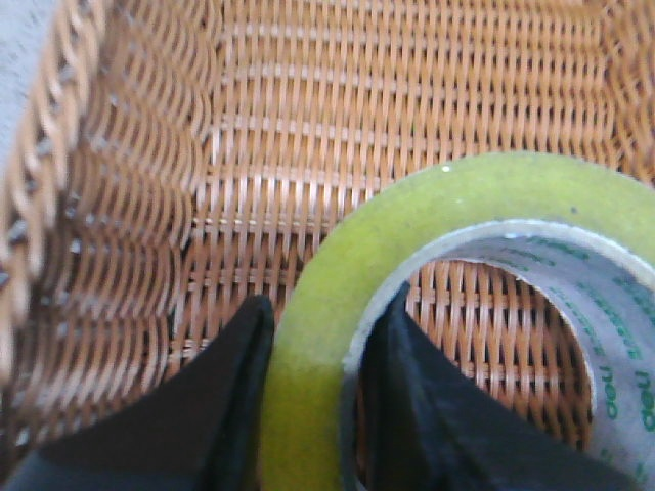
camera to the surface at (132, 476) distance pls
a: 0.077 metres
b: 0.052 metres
b
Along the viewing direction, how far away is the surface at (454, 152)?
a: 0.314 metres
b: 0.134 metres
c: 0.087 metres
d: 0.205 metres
d
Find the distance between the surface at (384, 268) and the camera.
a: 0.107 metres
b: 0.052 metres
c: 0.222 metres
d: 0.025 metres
a
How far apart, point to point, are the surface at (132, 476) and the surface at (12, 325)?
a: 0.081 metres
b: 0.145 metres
a
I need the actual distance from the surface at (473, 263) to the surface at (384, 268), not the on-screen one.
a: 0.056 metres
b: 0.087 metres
b
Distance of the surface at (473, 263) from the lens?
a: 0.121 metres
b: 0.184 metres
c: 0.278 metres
b
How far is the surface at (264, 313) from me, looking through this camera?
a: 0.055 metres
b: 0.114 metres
b
